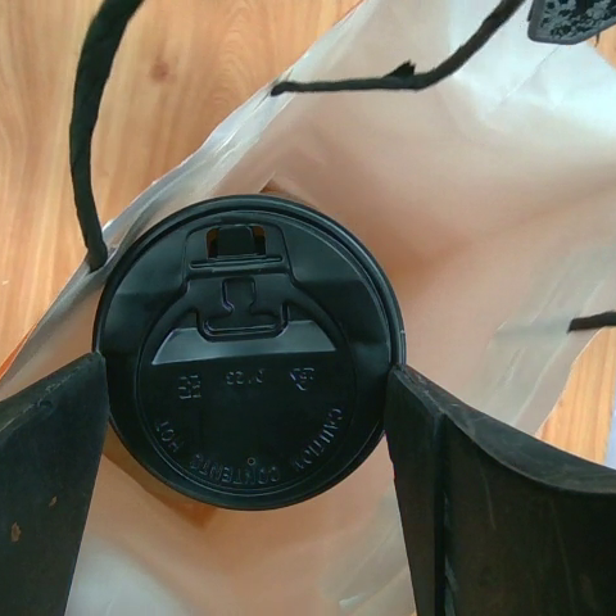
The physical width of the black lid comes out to 7.9 cm.
